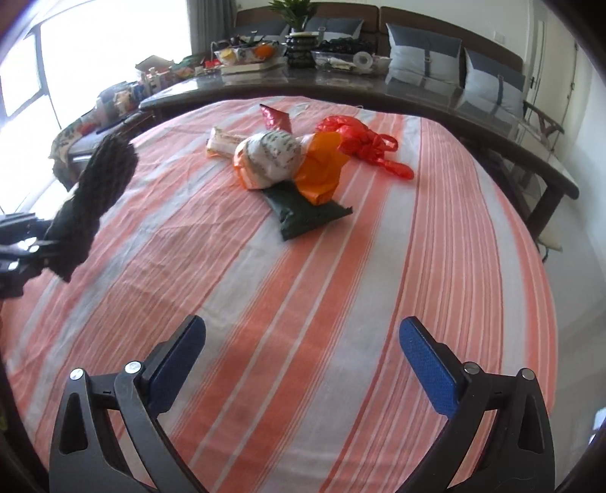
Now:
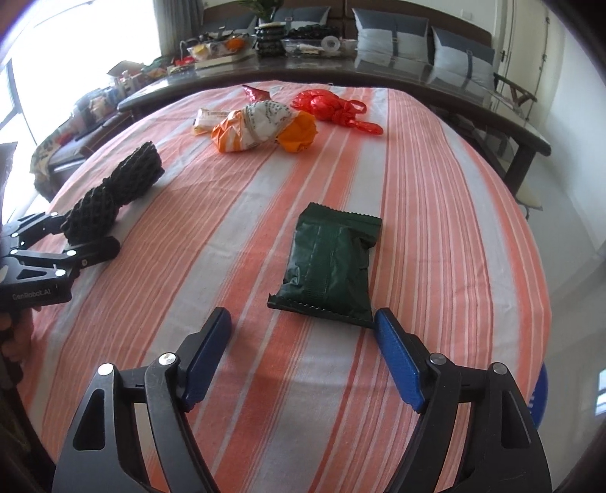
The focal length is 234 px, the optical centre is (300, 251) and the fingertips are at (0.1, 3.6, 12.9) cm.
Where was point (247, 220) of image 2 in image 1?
[248, 283]
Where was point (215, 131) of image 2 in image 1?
[226, 159]
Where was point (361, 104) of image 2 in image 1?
[392, 140]
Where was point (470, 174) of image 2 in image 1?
[502, 234]
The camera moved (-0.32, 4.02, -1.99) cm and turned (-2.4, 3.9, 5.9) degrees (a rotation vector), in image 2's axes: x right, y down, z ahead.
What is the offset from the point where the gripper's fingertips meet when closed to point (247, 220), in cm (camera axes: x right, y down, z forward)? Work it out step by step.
Same point in image 1: (248, 283)
Lens distortion: small
With the camera's turn undone = (248, 283) rotated by (2.4, -3.9, -5.9) degrees = (234, 280)
Parallax in y = 280 − 220 = 60 px
Pixels from centre = 280 − 251 = 29 px
Depth = (focal length × move down − pixels from centre × move ahead) ÷ parallax = (234 × 4.02 − 29 × (-1.99)) ÷ 60 = (940.68 − (-57.71)) ÷ 60 = 998.39 ÷ 60 = 16.6 cm
Right of the camera = (x − centre x) × depth ÷ focal length = (247 − 300) × 16.6 ÷ 234 = -3.8 cm
Down from the camera = (y − centre y) × depth ÷ focal length = (220 − 251) × 16.6 ÷ 234 = -2.2 cm
From the fingertips = (right, down, depth) − fingertips = (-3.8, -2.2, 16.6) − (0.1, 3.6, 12.9) = (-3.9, -5.8, 3.7) cm
If I closed now, would that point be between the fingertips? no
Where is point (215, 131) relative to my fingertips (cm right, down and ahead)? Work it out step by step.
Same point in image 1: (226, 159)
Lens distortion: too large to triangulate
Estimated depth ≈ 20.9 cm
Right of the camera ≈ -8.9 cm
Down from the camera ≈ -12.5 cm
From the fingertips = (right, down, depth) − fingertips = (-8.9, -12.5, 20.9) − (0.1, 3.6, 12.9) = (-9.0, -16.1, 8.0) cm
If I closed now, would that point be between the fingertips? no
